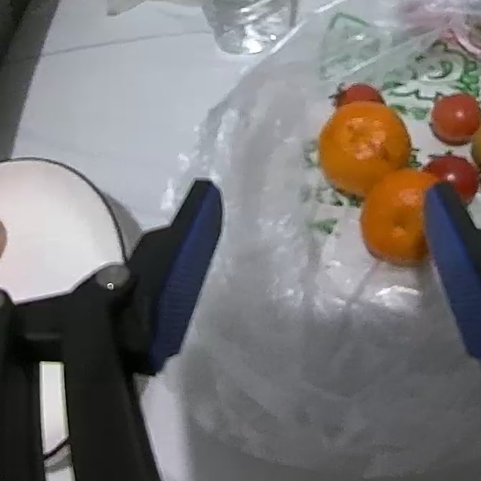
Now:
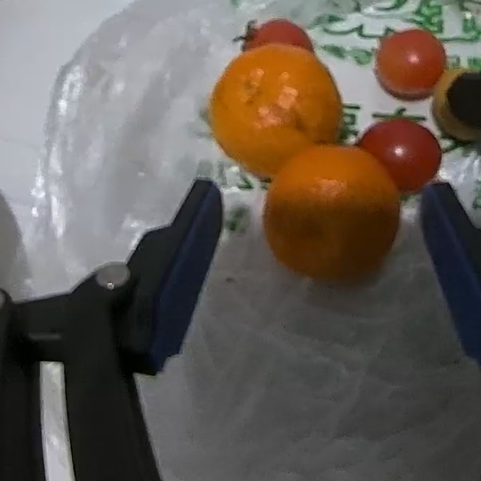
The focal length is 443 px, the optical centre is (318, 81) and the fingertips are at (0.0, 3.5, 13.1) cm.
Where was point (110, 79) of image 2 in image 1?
[247, 122]
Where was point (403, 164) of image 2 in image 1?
[454, 185]
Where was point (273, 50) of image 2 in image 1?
[362, 105]
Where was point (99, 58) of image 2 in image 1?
[242, 105]
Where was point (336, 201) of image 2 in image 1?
[414, 207]
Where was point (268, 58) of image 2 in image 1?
[362, 110]
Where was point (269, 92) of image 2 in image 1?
[366, 133]
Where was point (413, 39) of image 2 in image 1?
[459, 100]
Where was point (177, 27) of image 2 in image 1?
[285, 87]
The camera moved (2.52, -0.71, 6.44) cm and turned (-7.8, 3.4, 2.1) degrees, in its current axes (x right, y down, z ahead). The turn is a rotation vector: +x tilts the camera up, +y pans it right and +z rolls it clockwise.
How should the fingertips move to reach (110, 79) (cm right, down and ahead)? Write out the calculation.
In image 1: (247, 122)
Lens distortion: too large to triangulate
Depth ~ 13.8 cm
Right of the camera ~ -7.0 cm
Down from the camera ~ 0.0 cm
From the fingertips = (right, down, depth) - fingertips = (-7.0, 0.0, 13.8) - (0.0, 3.5, 13.1) = (-7.0, -3.5, 0.7) cm
Between the fingers? no
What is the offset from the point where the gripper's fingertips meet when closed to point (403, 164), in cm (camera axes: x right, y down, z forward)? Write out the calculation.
In image 1: (454, 185)
Lens distortion: too large to triangulate
Depth ~ 13.6 cm
Right of the camera = (x - centre x) * depth / focal length = (403 - 318) * 13.6 / 443 = 2.6 cm
Down from the camera = (y - centre y) * depth / focal length = (164 - 81) * 13.6 / 443 = 2.5 cm
From the fingertips = (right, down, depth) - fingertips = (2.6, 2.5, 13.6) - (0.0, 3.5, 13.1) = (2.6, -1.0, 0.5) cm
Between the fingers? maybe
